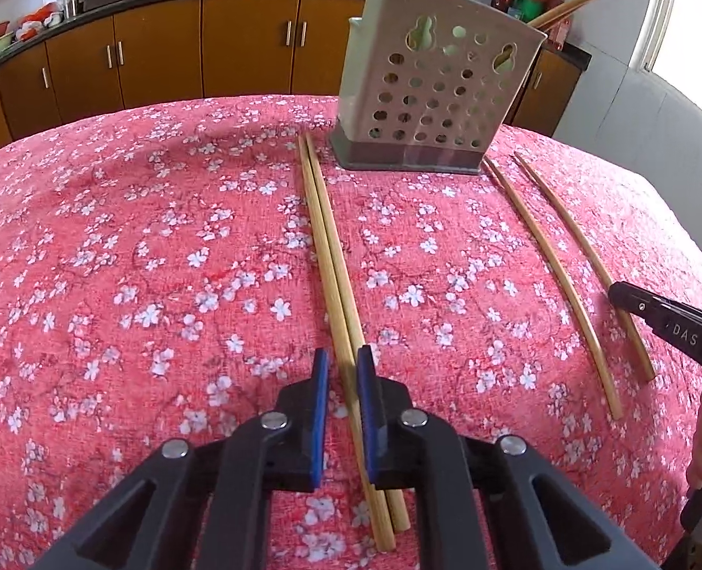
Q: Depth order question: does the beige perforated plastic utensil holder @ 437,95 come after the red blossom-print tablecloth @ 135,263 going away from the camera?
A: Yes
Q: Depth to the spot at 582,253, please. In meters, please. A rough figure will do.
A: 0.23m
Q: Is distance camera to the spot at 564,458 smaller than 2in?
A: No
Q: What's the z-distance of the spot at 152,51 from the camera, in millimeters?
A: 862mm
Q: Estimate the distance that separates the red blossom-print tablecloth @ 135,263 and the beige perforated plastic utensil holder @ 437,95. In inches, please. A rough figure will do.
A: 9in
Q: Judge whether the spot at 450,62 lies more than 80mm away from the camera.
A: Yes
